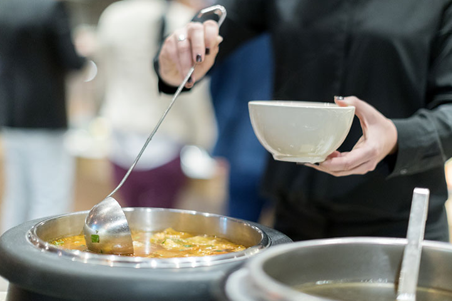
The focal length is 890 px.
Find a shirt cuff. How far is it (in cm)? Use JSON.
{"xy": [415, 147], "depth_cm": 123.5}
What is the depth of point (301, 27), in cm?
145.3
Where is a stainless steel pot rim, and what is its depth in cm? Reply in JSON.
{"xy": [143, 260], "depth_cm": 99.8}
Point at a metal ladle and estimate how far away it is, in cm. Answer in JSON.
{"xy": [110, 211], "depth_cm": 114.0}
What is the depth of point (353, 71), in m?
1.420
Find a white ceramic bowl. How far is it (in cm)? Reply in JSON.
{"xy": [300, 128], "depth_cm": 108.8}
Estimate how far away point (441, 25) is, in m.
1.386
